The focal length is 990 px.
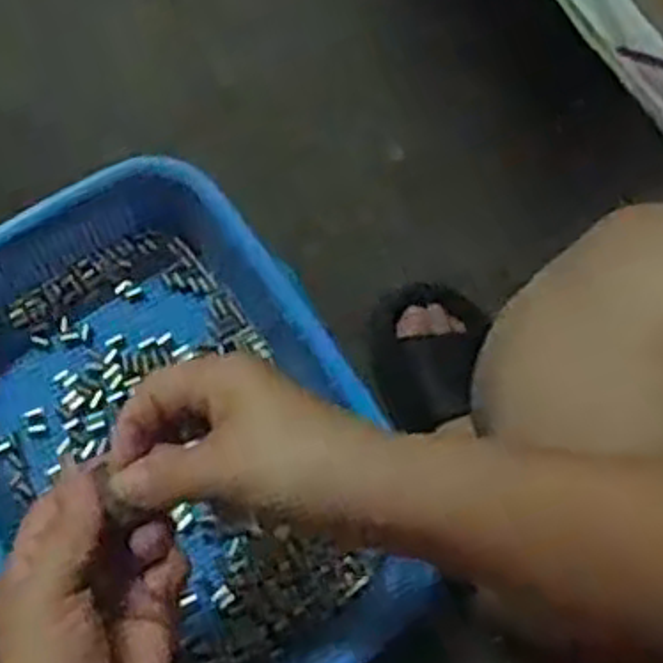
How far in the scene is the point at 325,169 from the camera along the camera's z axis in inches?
40.17

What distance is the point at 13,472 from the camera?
570 mm

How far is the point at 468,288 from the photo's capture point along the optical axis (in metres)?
1.01

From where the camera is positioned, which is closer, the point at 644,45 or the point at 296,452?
the point at 296,452

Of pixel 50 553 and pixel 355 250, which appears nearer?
pixel 50 553

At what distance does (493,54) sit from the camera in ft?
2.97

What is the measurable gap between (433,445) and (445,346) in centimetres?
43.3

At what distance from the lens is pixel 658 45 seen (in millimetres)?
562

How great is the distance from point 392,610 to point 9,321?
0.27 meters

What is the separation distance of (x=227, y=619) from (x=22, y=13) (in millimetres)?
669

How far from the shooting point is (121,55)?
0.99 m

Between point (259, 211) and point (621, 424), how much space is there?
0.65 metres

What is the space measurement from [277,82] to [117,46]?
17.2 centimetres

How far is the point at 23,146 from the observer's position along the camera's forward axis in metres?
0.99

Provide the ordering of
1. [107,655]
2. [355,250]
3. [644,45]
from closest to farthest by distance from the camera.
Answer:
[107,655], [644,45], [355,250]

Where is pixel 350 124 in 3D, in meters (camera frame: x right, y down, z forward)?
(0.019, -0.210, 0.998)

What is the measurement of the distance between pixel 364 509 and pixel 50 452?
0.768 ft

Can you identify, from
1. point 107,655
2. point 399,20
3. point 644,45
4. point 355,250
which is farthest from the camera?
point 355,250

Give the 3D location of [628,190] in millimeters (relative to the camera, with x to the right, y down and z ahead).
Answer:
(253, -125, 886)

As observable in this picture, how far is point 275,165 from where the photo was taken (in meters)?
1.03

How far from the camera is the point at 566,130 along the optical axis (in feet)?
2.96

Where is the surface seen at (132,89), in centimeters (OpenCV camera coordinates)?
(-20.9, -25.3, 100.0)

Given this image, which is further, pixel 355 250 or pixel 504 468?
pixel 355 250
